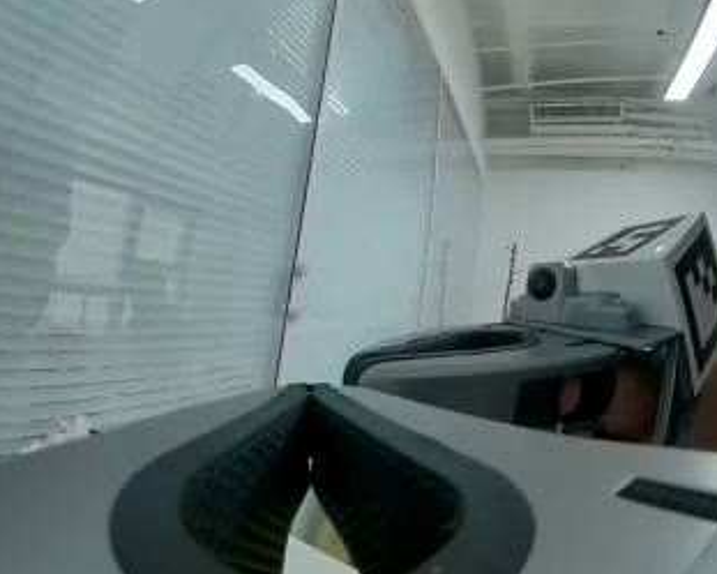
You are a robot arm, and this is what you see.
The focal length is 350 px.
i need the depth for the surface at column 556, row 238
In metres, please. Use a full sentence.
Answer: The surface at column 556, row 238 sits 3.325 m from the camera.
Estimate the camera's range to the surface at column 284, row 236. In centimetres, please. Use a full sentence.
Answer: In this image, the depth of the surface at column 284, row 236 is roughly 69.9 cm.
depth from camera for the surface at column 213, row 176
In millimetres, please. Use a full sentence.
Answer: Relative to the camera, the surface at column 213, row 176 sits at a depth of 512 mm.
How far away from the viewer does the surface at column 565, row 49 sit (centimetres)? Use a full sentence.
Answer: The surface at column 565, row 49 has a depth from the camera of 246.8 cm.
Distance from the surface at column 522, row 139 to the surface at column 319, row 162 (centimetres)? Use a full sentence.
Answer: The Euclidean distance from the surface at column 319, row 162 to the surface at column 522, row 139 measures 325.8 cm.
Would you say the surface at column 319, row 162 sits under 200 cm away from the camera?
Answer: yep
